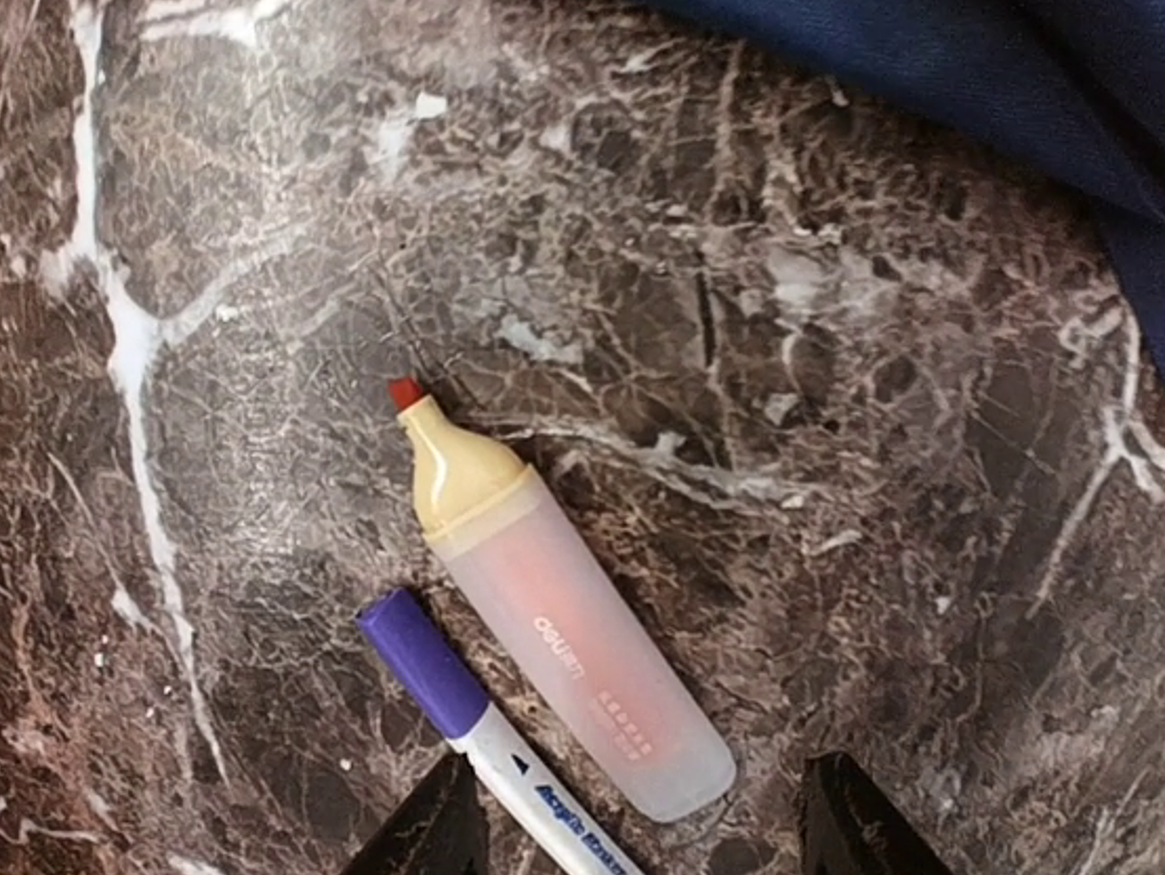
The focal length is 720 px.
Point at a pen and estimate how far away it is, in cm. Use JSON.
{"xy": [423, 672], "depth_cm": 12.6}
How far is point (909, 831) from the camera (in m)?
0.07
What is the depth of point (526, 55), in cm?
12.0
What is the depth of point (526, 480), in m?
0.12
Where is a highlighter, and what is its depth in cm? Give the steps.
Position in the image: (560, 627)
Edge pixels: (495, 633), (596, 561)
Apparent span = √((596 − 495)² + (633 − 561)²) = 124 px
Real span ≈ 2.2 cm
Depth = focal length × real span ÷ apparent span = 720 × 2.2 ÷ 124 = 12.8 cm
